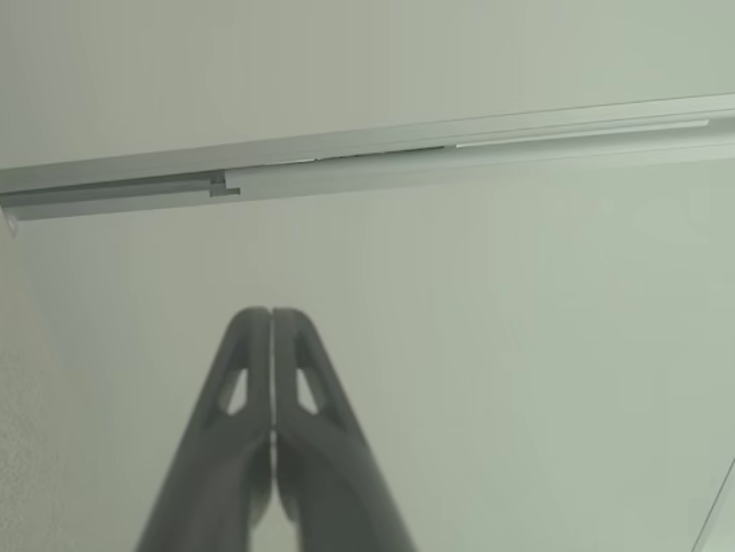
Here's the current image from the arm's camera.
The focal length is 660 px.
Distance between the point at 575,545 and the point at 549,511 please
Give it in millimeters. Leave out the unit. 104
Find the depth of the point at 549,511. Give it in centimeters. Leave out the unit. 99.3
